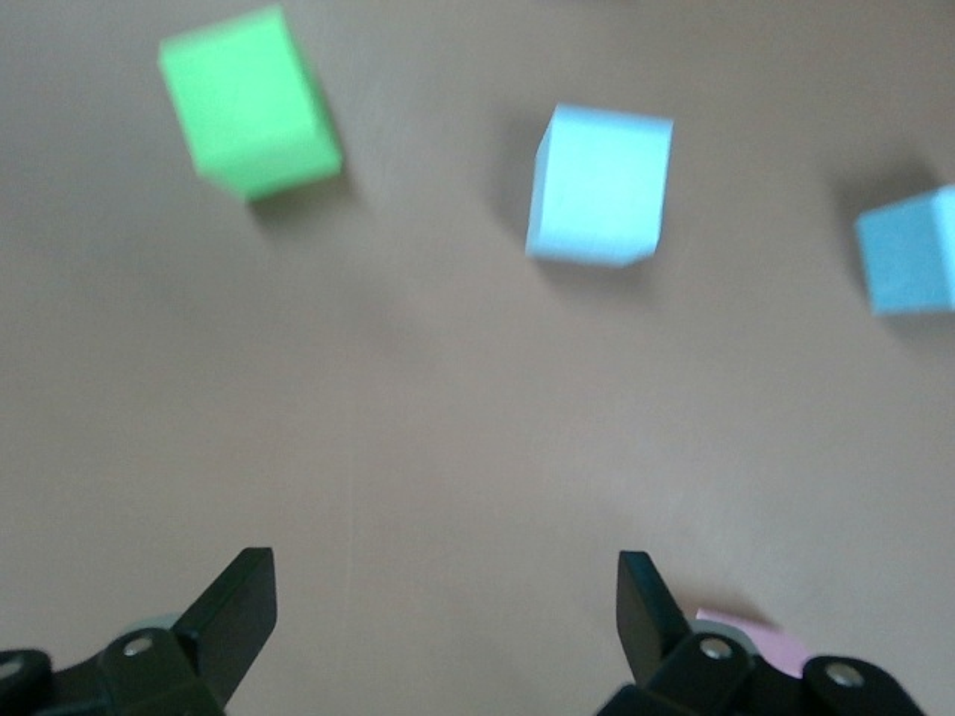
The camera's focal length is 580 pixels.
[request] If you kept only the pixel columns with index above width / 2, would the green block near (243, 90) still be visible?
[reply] No.
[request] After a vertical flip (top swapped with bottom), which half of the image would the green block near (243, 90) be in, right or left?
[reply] Left.
